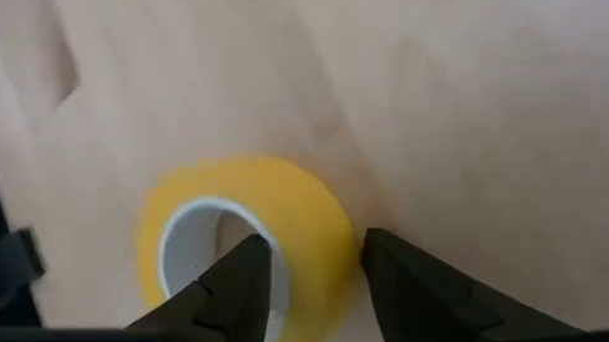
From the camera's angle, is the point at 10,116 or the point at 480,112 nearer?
the point at 480,112

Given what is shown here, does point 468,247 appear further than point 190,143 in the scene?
No

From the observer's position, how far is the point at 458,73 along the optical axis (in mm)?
86

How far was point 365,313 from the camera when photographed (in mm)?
100

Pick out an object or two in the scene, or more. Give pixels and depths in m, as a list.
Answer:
- yellow tape roll (316,245): 0.093 m

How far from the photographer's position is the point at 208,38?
10.6cm

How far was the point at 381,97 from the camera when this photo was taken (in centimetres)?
9.2

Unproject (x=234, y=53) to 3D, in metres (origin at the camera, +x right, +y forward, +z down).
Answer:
(-0.018, 0.104, -0.030)

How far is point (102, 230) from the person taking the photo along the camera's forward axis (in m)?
0.13

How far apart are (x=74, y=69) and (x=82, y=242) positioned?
5.7 centimetres

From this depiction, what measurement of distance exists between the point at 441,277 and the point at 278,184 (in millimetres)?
41

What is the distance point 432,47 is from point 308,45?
0.091ft

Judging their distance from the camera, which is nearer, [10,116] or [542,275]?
[542,275]

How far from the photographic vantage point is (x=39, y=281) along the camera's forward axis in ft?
0.46

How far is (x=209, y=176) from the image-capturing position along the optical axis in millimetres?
102

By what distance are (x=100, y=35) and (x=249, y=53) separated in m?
0.05

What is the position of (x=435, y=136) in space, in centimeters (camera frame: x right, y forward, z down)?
(2.8, 8.9, -0.7)

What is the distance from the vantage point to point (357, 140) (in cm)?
9.5
